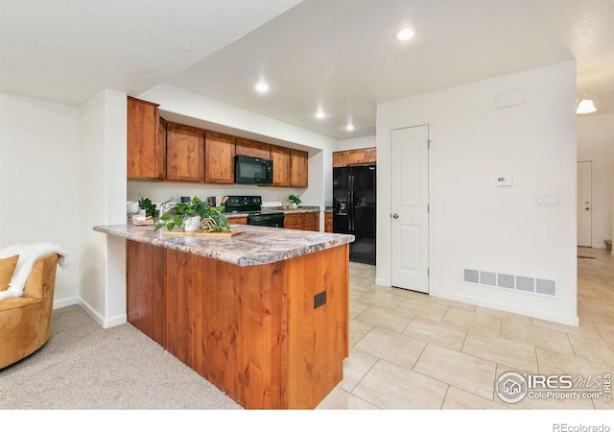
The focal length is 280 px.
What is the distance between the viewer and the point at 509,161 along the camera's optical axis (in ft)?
9.43

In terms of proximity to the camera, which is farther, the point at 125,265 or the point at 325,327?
the point at 125,265

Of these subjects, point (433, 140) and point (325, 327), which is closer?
point (325, 327)

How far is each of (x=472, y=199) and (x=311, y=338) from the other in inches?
99.9

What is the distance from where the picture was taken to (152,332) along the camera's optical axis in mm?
2318

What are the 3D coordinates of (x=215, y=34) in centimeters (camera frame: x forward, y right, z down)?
(167, -55, -109)

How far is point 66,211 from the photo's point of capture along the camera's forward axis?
2.98 meters

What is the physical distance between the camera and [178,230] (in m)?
2.04

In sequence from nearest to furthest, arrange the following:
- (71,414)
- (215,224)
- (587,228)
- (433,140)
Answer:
1. (71,414)
2. (215,224)
3. (433,140)
4. (587,228)

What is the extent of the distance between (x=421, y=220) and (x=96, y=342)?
3.48 metres

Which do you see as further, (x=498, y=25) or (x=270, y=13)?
(x=498, y=25)

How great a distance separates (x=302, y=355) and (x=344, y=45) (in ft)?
7.63

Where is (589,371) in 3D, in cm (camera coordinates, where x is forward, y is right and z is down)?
(188, 190, 104)

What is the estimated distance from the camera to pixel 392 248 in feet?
12.1

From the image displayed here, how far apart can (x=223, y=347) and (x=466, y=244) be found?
2.77 meters

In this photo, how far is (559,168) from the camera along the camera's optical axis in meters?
2.63

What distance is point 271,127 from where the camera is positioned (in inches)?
172

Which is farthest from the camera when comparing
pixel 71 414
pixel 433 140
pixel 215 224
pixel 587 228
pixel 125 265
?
pixel 587 228

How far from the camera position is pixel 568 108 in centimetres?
257

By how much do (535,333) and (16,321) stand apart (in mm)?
3997

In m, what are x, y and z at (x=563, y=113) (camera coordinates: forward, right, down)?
(2.59, 2.38, -0.95)

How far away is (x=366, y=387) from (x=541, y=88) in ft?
10.2

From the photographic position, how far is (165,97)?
3068 millimetres
